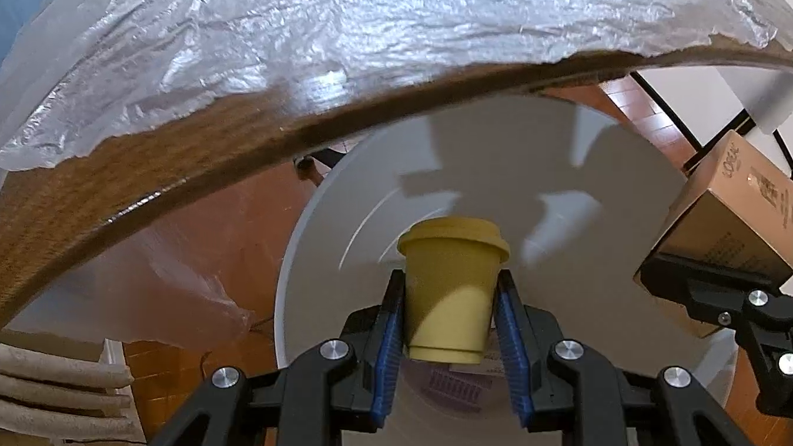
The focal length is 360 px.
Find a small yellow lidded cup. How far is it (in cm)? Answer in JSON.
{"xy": [451, 287], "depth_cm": 10.1}
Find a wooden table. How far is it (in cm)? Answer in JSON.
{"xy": [158, 179], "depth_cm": 6.4}
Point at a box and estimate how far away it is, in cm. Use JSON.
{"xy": [740, 219], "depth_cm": 8.7}
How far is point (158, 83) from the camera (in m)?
0.073
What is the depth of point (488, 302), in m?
0.105
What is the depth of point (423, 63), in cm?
8.5
